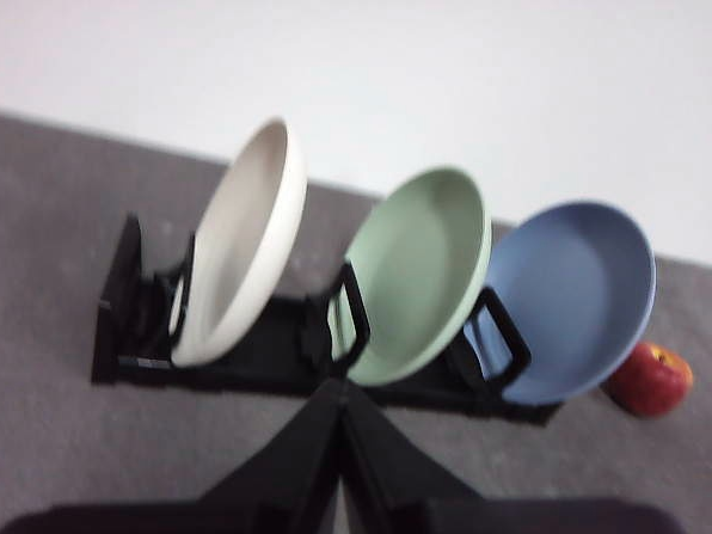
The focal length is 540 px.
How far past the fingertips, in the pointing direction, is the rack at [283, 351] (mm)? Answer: 326 millimetres in the pointing direction.
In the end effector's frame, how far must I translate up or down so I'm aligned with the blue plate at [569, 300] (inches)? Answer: The gripper should go 4.6 inches down.
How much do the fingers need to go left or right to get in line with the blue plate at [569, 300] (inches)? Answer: 8.4 inches right, more or less.
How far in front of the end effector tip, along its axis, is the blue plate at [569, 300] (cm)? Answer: 36.4 centimetres forward.
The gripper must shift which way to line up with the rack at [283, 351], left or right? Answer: I'm going with left.
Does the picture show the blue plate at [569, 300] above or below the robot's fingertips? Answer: The blue plate at [569, 300] appears above the robot's fingertips in the picture.
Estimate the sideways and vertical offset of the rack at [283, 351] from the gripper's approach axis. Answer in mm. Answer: Move 50 millimetres left and 151 millimetres down.
